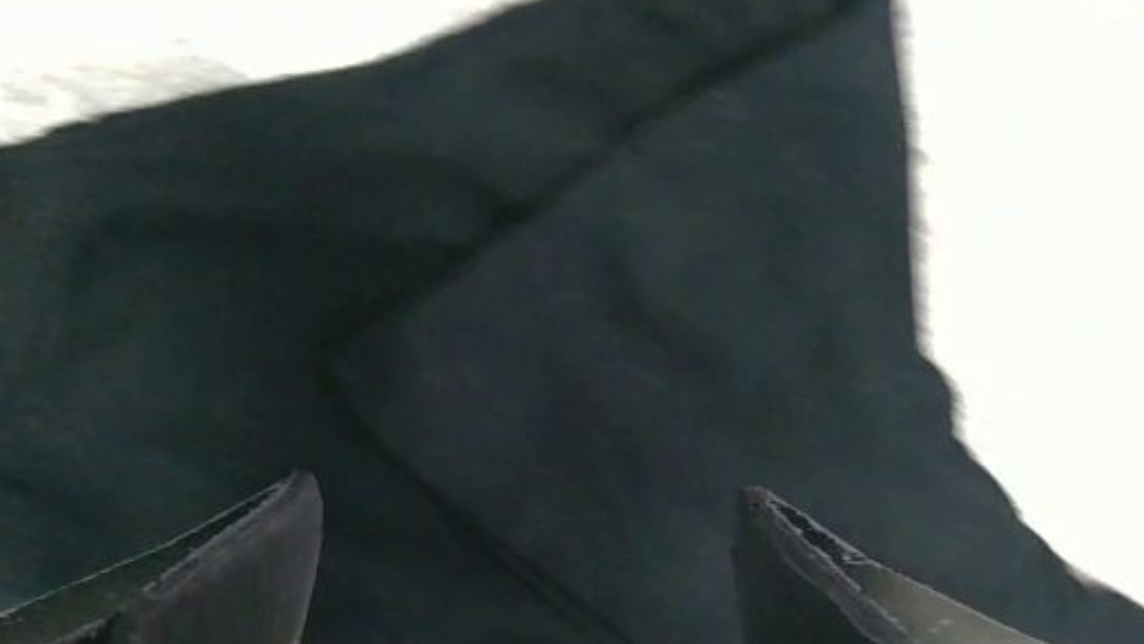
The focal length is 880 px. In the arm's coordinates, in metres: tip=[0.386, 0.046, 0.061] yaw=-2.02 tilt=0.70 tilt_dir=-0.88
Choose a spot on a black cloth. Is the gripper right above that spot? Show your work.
Black cloth: pixel (549, 277)
Spot straight below the gripper: (460, 427)
Gap right in the picture ≈ 0.020 m
Gap up in the picture ≈ 0.033 m
Picture right, in the arm's axes = (cos(yaw), sin(yaw)) = (cos(-2.02), sin(-2.02)) = (-0.434, -0.901)
Picture up, in the arm's axes = (-sin(yaw), cos(yaw)) = (0.901, -0.434)
Move = gap right * picture right + gap up * picture up = 0.020 * (-0.434, -0.901) + 0.033 * (0.901, -0.434) = (0.021, -0.032) m
Goal = tip + move = (0.386, 0.046) + (0.021, -0.032) = (0.407, 0.014) m
Length of the move = sqrt(0.021^2 + (-0.032)^2) = 0.038 m
Lined up (within 0.02 m)? 0.038 >= 0.02, so no
